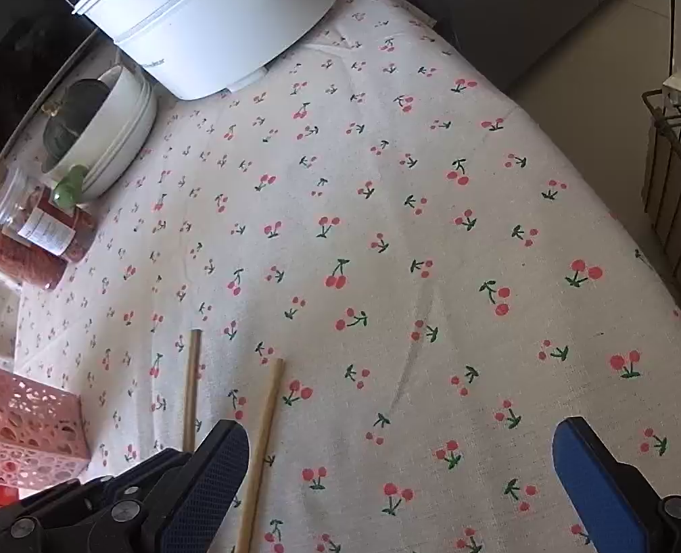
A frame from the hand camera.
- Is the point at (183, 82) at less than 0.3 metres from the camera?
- No
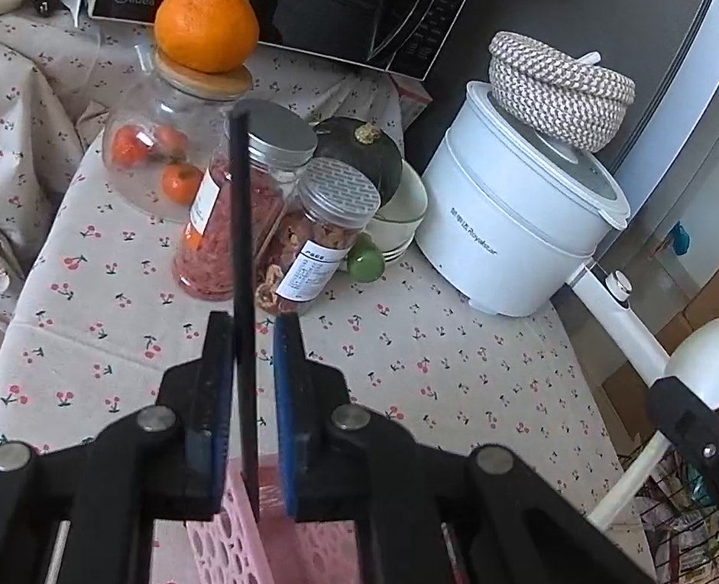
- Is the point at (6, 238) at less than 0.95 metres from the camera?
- Yes
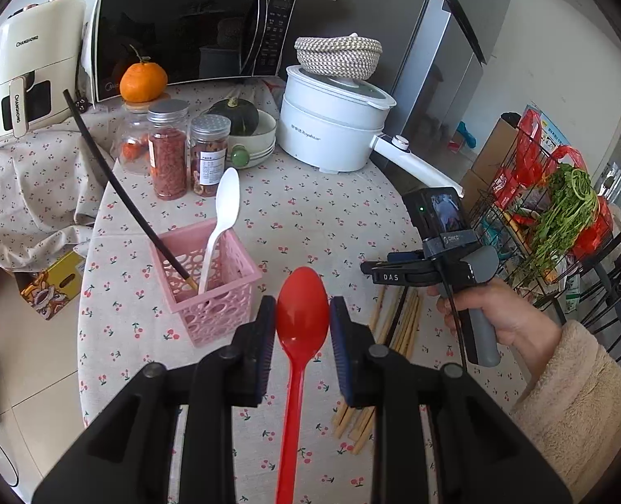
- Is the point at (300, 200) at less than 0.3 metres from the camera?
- No
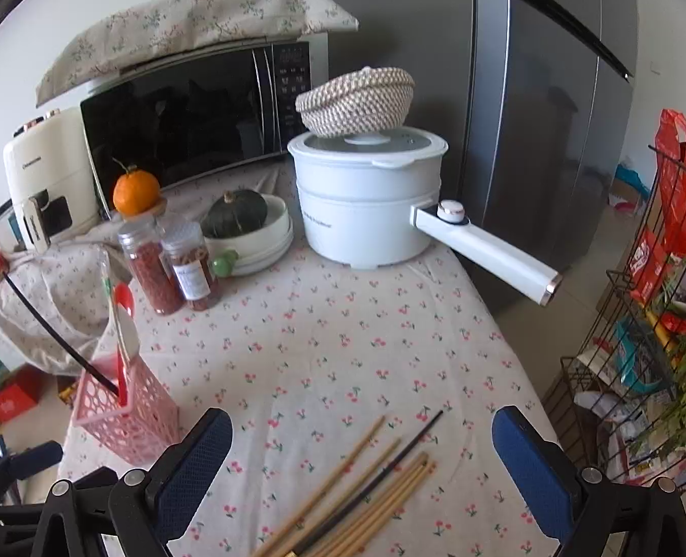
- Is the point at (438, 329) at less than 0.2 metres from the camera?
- No
